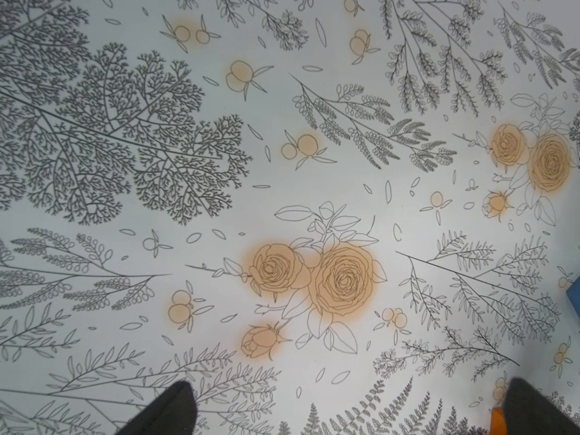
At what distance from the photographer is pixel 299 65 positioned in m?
0.172

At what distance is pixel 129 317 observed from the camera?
0.570 ft

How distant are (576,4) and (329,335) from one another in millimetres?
273

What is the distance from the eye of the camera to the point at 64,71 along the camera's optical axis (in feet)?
0.520

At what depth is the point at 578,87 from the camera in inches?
7.83

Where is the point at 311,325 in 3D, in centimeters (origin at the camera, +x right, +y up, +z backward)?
(1.4, -5.9, -18.8)

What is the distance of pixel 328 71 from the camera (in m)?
0.174

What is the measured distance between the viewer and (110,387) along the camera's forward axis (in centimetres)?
17.6

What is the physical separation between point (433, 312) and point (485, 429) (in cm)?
10.3

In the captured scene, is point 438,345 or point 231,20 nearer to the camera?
point 231,20

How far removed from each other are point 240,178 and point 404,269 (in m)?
0.112

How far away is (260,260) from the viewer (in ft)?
0.590

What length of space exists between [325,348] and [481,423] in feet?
0.460

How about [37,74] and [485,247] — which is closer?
[37,74]

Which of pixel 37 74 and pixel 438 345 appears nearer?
pixel 37 74

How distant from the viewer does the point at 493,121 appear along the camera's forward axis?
0.192 metres

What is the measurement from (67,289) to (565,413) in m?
0.355

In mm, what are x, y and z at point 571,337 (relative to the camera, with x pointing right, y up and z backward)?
(226, -91, -222)

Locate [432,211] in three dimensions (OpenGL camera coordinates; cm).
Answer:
(9.2, 0.4, -19.2)

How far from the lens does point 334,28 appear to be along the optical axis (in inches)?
6.76
